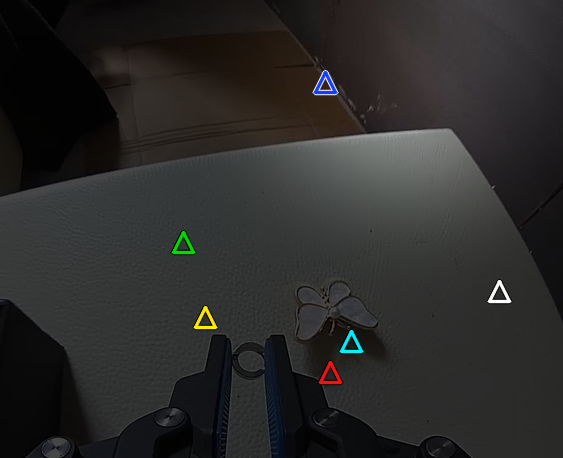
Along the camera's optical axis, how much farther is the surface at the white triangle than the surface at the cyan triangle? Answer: Around 0.030 m
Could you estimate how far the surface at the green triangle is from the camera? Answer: Around 0.174 m
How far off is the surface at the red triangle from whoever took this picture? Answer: Around 0.154 m
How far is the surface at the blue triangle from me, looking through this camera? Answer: Around 1.015 m
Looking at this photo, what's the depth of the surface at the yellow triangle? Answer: Around 0.157 m
